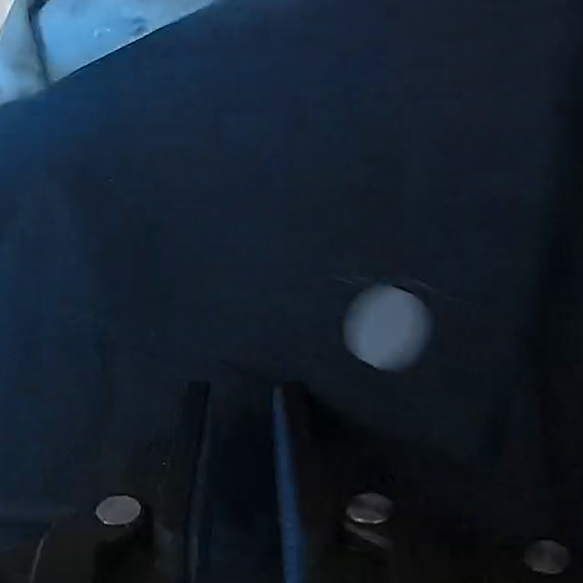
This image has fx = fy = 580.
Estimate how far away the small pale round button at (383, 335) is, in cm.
12.6
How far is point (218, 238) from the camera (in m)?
0.15
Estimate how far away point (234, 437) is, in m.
0.13
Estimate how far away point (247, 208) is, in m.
0.15
